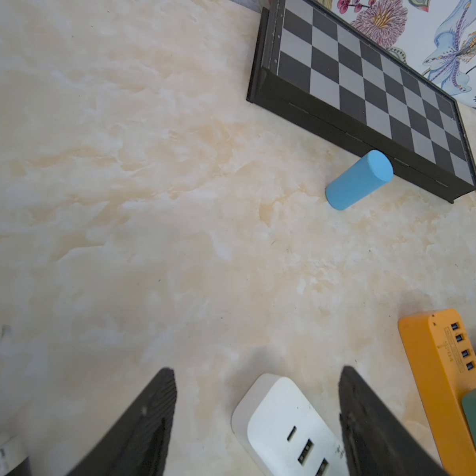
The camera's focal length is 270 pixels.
Input: What's the approach distance from the fingertips to the plug at (282, 432) in centimeters? Roughly is fine.
Output: 3 centimetres
Input: Sighting down the gripper, is the plug at (282, 432) within 4 centimetres of that line?
Output: No
